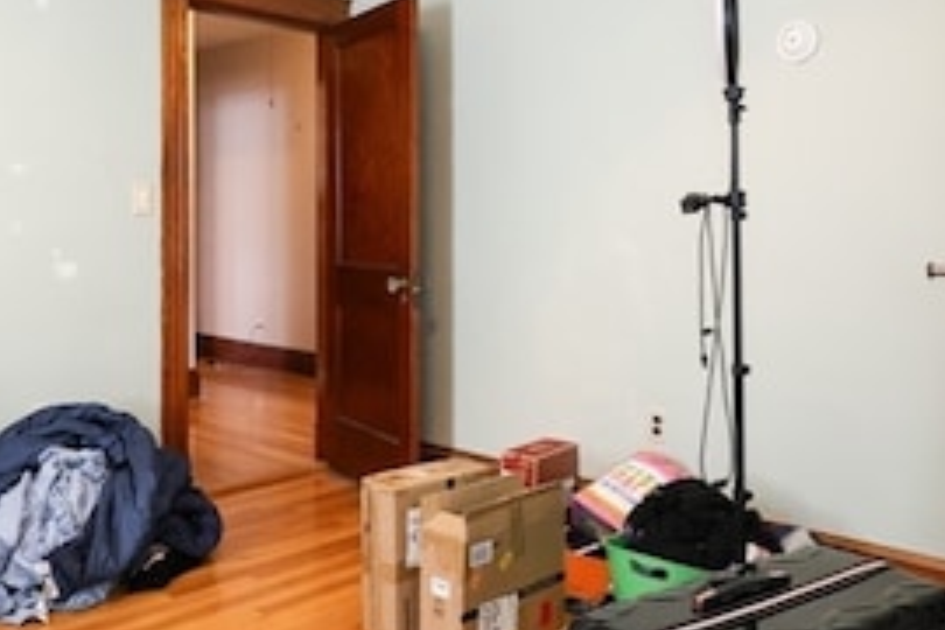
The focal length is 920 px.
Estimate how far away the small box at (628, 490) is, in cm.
279.7
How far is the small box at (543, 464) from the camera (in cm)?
294.3
